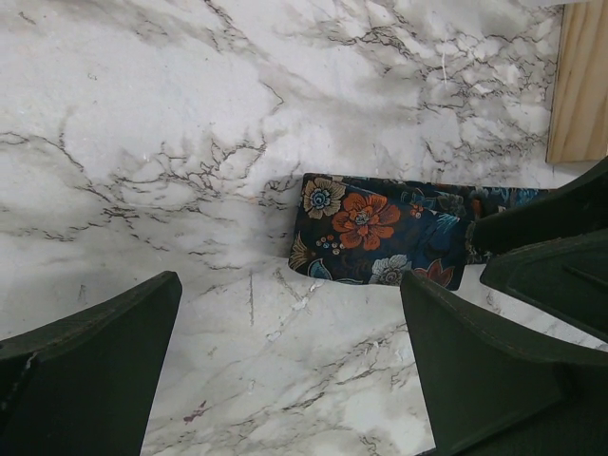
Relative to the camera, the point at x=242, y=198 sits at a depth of 8 inches.
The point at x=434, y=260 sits 8 inches from the camera.
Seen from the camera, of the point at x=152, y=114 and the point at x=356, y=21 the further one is the point at x=356, y=21.
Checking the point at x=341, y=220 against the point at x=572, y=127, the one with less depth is the point at x=341, y=220.
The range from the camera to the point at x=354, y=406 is 10 inches.
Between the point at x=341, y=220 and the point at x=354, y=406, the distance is 6 inches.
